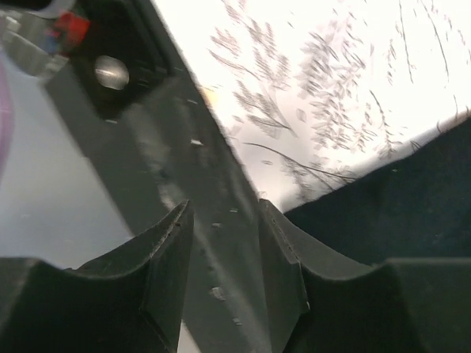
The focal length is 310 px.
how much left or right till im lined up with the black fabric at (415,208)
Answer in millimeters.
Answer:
right: 91 mm
